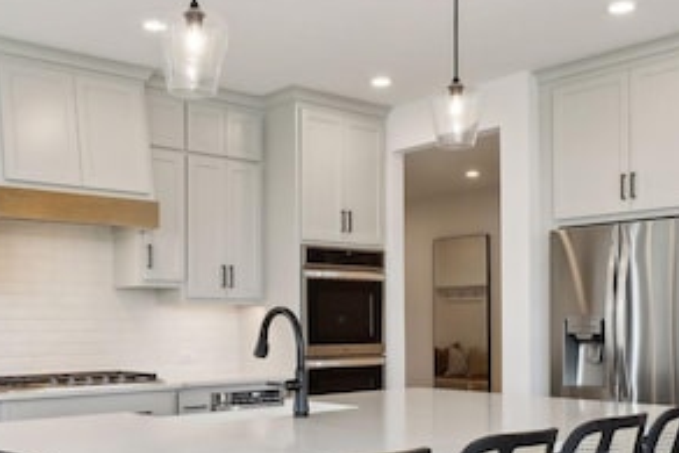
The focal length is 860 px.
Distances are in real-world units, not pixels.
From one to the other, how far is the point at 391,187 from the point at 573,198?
1.36m

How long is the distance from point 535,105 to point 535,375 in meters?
1.55

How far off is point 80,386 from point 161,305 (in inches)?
42.9

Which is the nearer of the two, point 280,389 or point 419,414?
point 419,414

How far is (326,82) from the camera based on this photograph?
5335 millimetres

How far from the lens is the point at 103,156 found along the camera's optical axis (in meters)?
4.66

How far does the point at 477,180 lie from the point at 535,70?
346 cm

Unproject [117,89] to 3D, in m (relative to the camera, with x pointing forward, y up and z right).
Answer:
(4.79, 0.75, -1.23)

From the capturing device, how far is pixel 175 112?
5.23 meters

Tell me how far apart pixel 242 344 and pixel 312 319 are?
62 centimetres

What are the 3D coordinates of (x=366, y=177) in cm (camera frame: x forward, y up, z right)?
(582, 31, 17)

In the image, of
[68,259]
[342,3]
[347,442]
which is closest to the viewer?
[347,442]

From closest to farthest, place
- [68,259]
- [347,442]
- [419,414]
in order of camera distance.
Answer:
[347,442], [419,414], [68,259]

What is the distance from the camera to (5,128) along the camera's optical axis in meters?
4.30

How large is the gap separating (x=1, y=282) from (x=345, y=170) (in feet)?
7.49

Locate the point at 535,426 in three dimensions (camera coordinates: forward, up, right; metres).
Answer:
(2.64, -0.61, 0.59)

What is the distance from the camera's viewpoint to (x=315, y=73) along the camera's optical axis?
514 cm

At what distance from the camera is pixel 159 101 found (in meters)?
5.15

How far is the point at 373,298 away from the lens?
5743 mm

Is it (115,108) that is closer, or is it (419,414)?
(419,414)

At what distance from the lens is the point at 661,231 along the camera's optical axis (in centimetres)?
453

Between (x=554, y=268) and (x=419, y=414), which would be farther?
(x=554, y=268)

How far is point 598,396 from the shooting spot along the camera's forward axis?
467 centimetres
